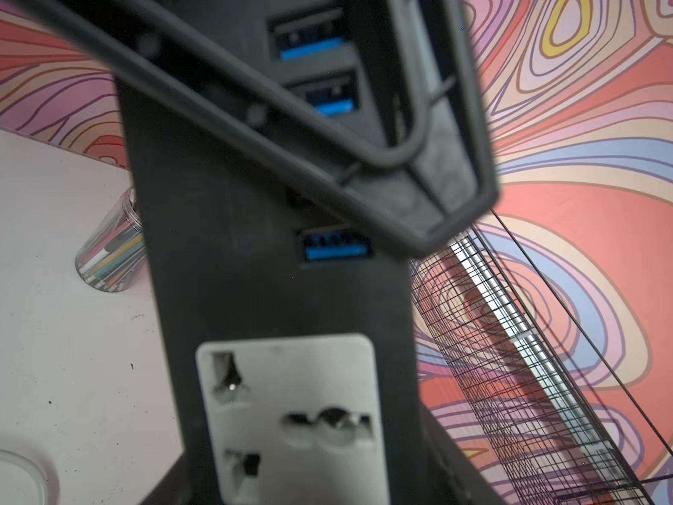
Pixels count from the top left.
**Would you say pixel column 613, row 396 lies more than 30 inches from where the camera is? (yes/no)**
no

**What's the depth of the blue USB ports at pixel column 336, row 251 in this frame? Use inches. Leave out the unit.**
2.0

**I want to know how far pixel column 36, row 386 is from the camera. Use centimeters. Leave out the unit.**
29.0

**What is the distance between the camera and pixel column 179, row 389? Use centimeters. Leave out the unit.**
5.3

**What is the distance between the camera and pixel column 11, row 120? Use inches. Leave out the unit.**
17.1

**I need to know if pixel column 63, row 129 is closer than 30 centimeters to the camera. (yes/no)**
no

